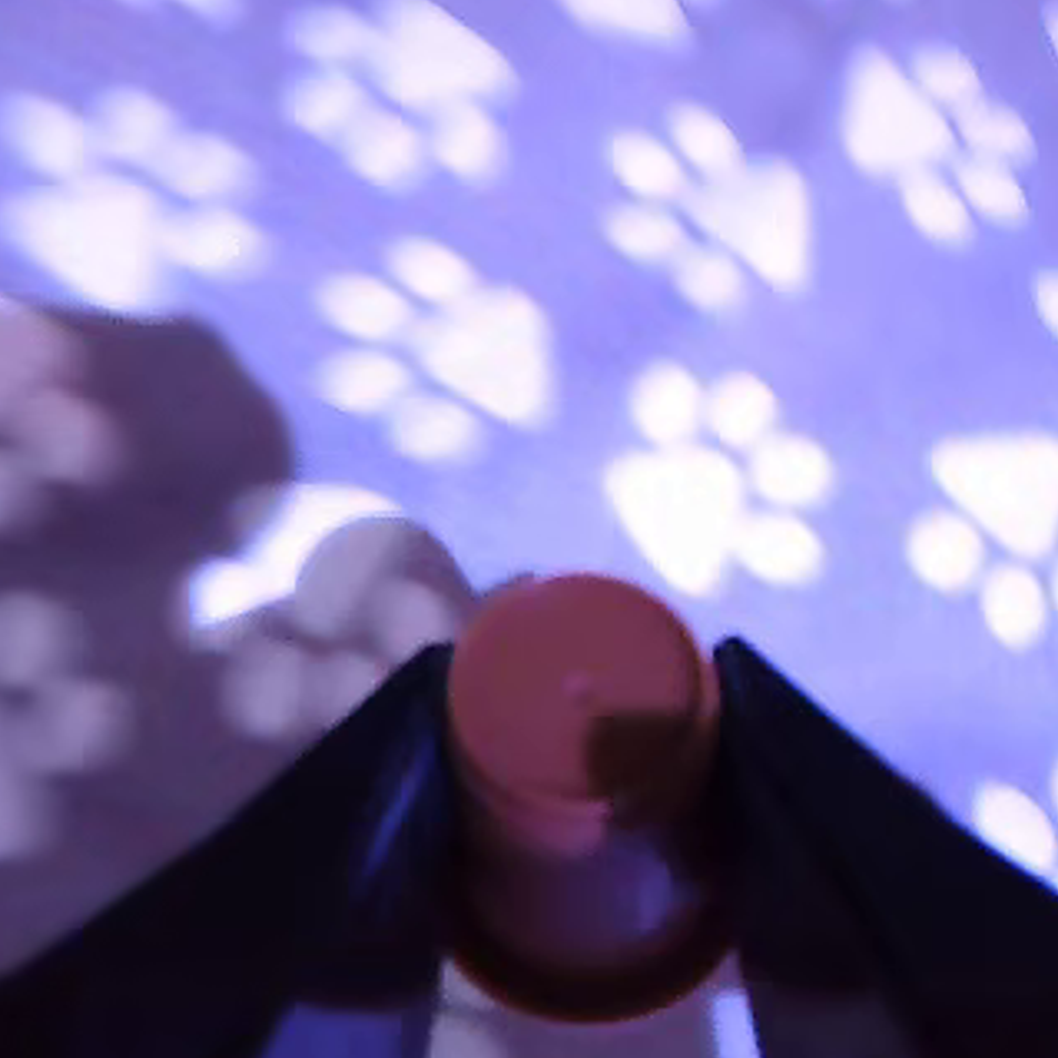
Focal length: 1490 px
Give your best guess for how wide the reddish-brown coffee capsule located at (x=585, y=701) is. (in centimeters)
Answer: 1.7 centimeters
